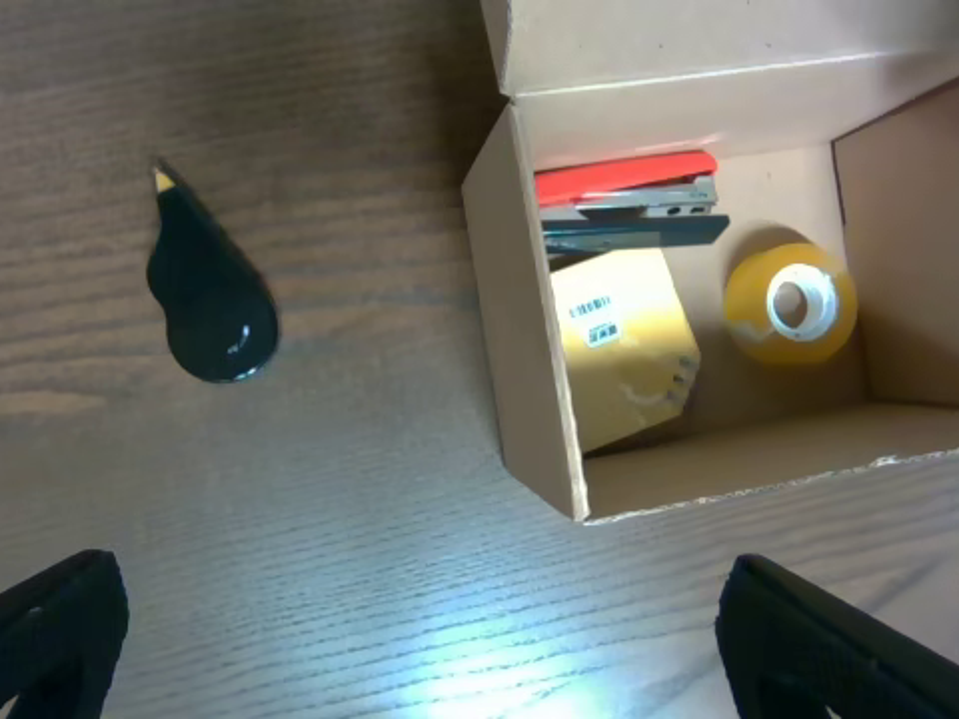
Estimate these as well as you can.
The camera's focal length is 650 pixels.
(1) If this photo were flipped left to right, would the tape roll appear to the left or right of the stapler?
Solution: Left
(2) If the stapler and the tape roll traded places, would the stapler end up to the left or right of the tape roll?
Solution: Right
